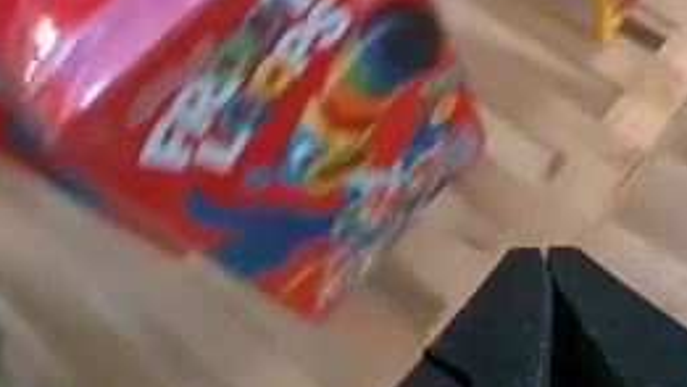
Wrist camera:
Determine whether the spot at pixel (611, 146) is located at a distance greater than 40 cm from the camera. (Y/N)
N

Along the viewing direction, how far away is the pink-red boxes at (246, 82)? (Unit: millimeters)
Estimated at 161 mm.

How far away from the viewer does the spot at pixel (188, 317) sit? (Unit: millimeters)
Its depth is about 258 mm.

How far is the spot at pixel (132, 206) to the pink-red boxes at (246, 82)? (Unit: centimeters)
Straight line: 3.1 cm.

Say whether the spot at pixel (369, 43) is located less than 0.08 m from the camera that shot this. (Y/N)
N

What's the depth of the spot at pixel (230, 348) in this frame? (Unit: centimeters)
Depth: 25.1 cm.

